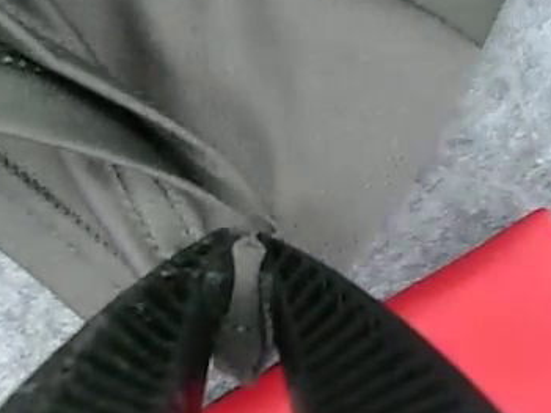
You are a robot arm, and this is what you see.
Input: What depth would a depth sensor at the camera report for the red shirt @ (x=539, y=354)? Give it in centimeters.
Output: 18.3 cm.
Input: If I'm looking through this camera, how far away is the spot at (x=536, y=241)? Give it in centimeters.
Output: 17.3 cm.
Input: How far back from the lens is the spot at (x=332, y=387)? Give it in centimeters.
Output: 9.6 cm.
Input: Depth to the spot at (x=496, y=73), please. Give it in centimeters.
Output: 16.8 cm.
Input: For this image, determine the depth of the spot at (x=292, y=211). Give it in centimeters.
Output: 17.0 cm.
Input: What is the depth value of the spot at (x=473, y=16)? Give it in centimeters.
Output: 16.2 cm.
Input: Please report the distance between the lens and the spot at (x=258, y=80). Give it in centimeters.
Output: 15.7 cm.
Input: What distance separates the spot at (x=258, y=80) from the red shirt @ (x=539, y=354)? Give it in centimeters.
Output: 10.0 cm.
